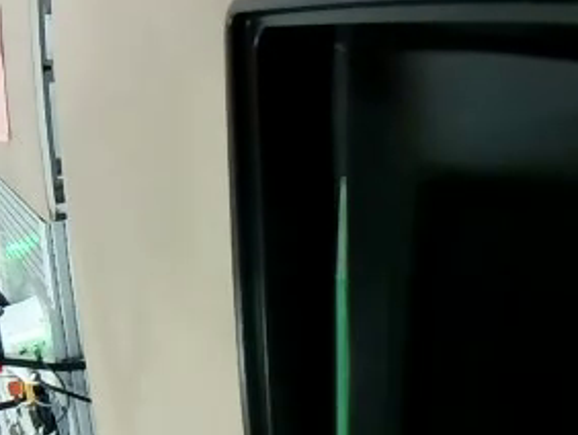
In this picture, how far from the camera is the black tray @ (540, 255)? [cm]
14.9
Guess how far pixel (150, 239) is from the lens. [cm]
38.3
What margin of depth does pixel (3, 360) have over pixel (164, 142)? [cm]
114.6
What's the z-distance of pixel (115, 360) from the camera? [cm]
49.4
What's the camera depth reading for pixel (35, 308)? [cm]
156.6
Give me the range from the camera to pixel (449, 81). [cm]
16.8
